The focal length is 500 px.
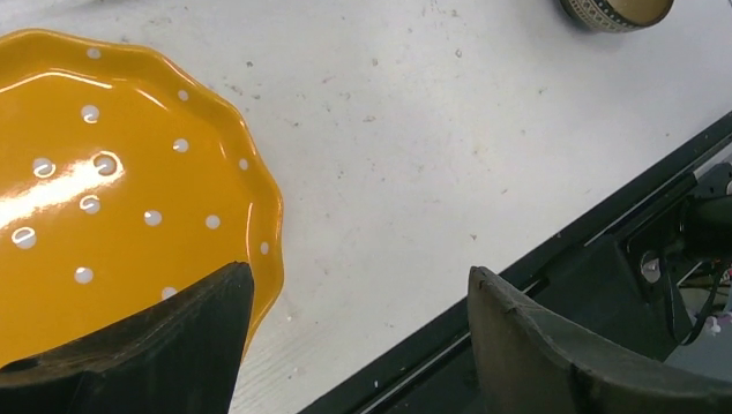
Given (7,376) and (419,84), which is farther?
(419,84)

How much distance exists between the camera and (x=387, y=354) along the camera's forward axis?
1.185 ft

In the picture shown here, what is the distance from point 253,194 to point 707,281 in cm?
48.4

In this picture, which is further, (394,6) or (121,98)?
(394,6)

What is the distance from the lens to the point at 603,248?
18.01 inches

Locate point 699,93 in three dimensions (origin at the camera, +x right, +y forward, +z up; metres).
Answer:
(0.366, 0.538, 0.124)

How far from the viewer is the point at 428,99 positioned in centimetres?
39.4

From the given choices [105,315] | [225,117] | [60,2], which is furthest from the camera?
[60,2]

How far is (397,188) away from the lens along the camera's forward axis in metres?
0.38

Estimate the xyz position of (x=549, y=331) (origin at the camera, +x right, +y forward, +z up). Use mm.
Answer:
(34, 91, -23)

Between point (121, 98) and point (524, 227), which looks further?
point (524, 227)

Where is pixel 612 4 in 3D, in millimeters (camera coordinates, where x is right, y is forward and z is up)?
(217, 434, 178)

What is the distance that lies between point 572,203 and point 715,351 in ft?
0.81

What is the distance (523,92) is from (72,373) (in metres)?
0.42

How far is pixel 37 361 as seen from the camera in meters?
0.08

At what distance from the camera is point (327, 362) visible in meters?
0.34

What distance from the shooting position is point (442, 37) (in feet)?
1.33

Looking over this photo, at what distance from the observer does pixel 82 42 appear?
0.787 ft

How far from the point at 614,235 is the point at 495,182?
146mm

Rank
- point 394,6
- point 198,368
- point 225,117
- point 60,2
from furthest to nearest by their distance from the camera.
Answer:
point 394,6 → point 60,2 → point 225,117 → point 198,368

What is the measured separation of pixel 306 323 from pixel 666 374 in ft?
0.94

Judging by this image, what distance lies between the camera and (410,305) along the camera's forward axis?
1.215 ft

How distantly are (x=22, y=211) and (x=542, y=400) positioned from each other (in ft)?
0.81
